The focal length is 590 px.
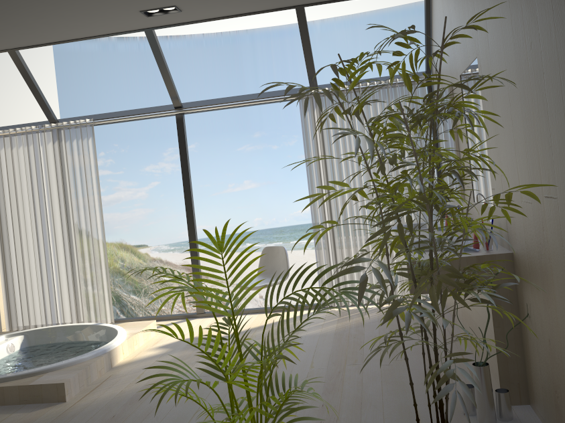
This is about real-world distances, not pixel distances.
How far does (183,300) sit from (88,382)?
7.09ft

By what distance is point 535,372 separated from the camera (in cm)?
286

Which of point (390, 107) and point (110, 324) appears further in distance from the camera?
point (110, 324)

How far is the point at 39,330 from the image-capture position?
5.52 meters

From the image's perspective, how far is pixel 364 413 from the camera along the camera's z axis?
318 cm

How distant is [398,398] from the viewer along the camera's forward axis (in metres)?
3.33

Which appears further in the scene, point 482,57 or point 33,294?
point 33,294

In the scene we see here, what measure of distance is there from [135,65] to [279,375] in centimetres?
1316

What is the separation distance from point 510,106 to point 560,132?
0.69 meters

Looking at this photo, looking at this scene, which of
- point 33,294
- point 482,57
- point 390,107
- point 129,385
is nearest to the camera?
point 390,107

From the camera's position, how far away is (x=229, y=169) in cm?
1611

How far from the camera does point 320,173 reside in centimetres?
560

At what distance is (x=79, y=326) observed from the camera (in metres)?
5.50

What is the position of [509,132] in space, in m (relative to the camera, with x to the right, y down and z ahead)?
(1.07, -0.37, 2.78)

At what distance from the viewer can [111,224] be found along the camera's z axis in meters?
15.3

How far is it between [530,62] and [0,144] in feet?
17.8

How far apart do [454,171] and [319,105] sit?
19.6 inches

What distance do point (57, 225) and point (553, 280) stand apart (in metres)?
4.99

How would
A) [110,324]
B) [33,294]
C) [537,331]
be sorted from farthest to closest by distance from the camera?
[33,294], [110,324], [537,331]

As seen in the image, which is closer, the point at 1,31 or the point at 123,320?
the point at 1,31

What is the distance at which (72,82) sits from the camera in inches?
583

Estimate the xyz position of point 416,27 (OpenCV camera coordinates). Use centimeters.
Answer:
(346, -477, 1508)

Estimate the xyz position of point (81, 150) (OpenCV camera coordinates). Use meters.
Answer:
(-2.03, -0.61, 5.97)
